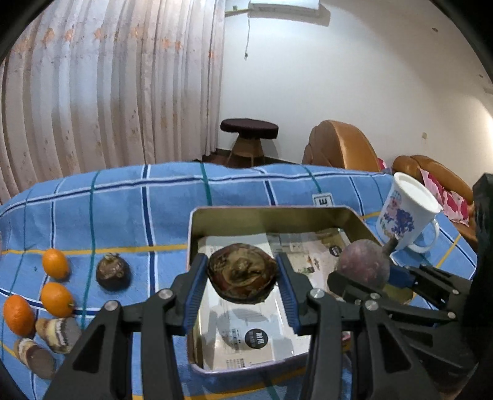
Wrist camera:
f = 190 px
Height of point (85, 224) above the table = 1 in
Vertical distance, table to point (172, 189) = 2 in
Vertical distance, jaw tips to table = 2 in
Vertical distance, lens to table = 6 in
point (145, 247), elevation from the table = 0 in
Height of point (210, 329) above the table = 0 in
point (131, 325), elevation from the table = 3 in
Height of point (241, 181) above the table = 2 in
